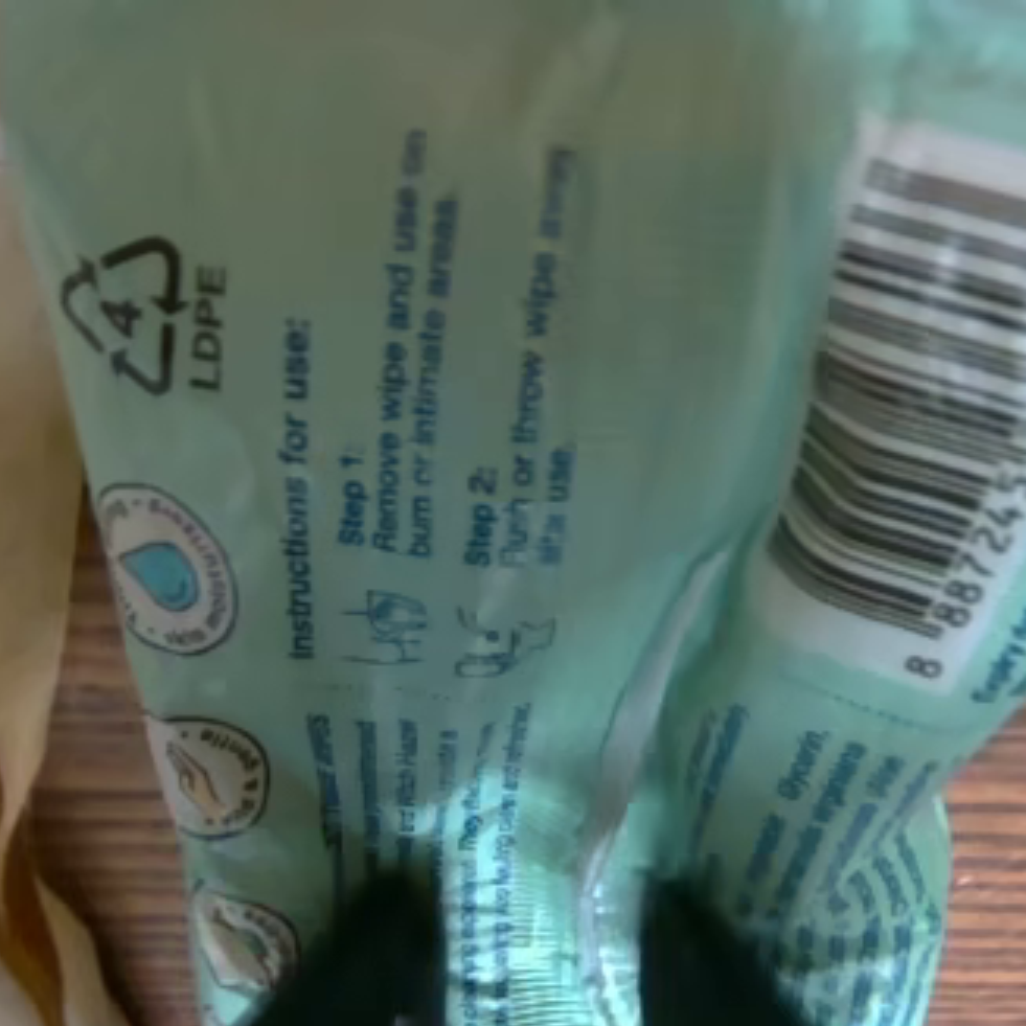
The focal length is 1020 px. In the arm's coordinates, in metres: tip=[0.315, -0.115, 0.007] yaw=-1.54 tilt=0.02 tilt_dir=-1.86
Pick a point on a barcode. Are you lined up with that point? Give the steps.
Barcode: pixel (989, 277)
Spot straight below the gripper: (520, 926)
Error right in the image ≈ 0.027 m
Error up in the image ≈ 0.062 m
Image right, in the arm's axes = (cos(yaw), sin(yaw)) = (cos(-1.54), sin(-1.54)) = (0.031, -1.000)
Image up, in the arm's axes = (-sin(yaw), cos(yaw)) = (1.000, 0.031)
Move = error right × image right + error up × image up = 0.027 × (0.031, -1.000) + 0.062 × (1.000, 0.031) = (0.063, -0.025) m
Target = tip + move = (0.315, -0.115) + (0.063, -0.025) = (0.378, -0.140) m
Distance to move = √(0.063² + (-0.025)²) = 0.068 m
Lined up (within 0.02 m)? 0.068 ≥ 0.02, so no
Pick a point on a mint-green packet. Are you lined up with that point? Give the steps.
Mint-green packet: pixel (453, 236)
Spot straight below the gripper: (520, 926)
Error right in the image ≈ -0.004 m
Error up in the image ≈ 0.063 m
Image right, in the arm's axes = (cos(yaw), sin(yaw)) = (cos(-1.54), sin(-1.54)) = (0.031, -1.000)
Image up, in the arm's axes = (-sin(yaw), cos(yaw)) = (1.000, 0.031)
Move = error right × image right + error up × image up = -0.004 × (0.031, -1.000) + 0.063 × (1.000, 0.031) = (0.063, 0.006) m
Target = tip + move = (0.315, -0.115) + (0.063, 0.006) = (0.378, -0.109) m
Distance to move = √(0.063² + 0.006²) = 0.063 m
Lined up (within 0.02 m)? 0.063 ≥ 0.02, so no
